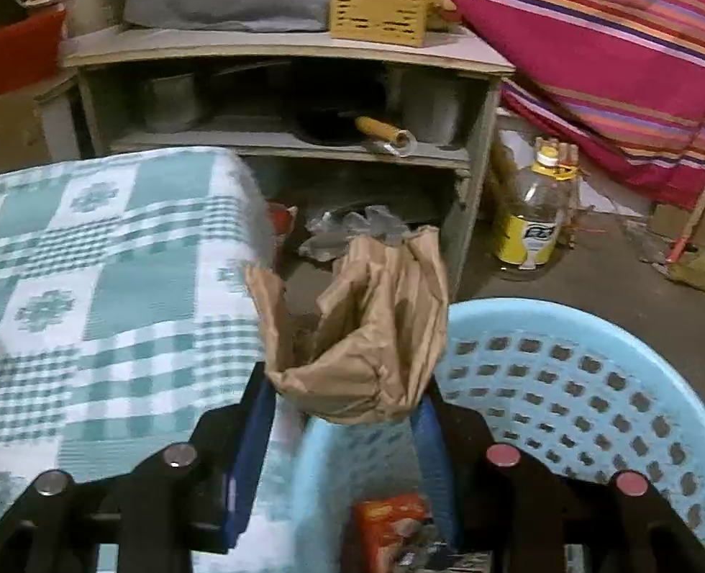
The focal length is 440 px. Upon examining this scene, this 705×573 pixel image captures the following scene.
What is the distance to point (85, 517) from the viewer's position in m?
0.06

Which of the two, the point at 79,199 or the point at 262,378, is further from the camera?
the point at 79,199

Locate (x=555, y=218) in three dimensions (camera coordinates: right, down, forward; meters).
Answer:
(0.485, -0.155, 0.970)

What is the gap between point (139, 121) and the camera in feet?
2.60

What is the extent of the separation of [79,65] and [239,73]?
350 millimetres

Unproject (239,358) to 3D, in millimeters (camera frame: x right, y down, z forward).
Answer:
(-64, 41, 243)

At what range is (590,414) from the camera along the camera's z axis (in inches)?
10.87

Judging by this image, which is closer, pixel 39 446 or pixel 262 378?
pixel 262 378

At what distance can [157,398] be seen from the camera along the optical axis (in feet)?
0.72

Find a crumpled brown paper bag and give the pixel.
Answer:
(367, 331)

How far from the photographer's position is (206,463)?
0.252ft

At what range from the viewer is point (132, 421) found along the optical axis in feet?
0.68

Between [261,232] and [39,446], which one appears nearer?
[39,446]

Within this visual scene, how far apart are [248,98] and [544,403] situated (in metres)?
0.87

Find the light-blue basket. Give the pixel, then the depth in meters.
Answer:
(590,381), 0.268 meters

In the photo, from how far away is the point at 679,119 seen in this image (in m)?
0.96

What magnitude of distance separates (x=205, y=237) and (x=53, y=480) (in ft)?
0.91

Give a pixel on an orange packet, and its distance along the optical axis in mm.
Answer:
[388, 533], 288 mm

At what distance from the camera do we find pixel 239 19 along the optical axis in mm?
657

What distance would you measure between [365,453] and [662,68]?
47.91 inches
